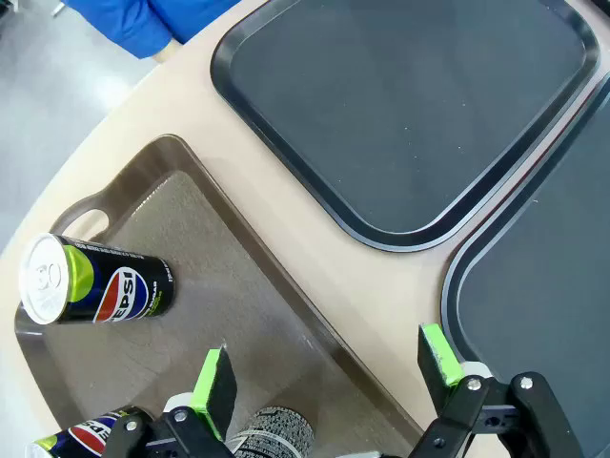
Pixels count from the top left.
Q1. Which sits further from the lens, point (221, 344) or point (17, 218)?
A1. point (17, 218)

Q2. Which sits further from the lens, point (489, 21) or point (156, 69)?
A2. point (156, 69)

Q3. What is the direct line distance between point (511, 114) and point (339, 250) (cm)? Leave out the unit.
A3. 17.8

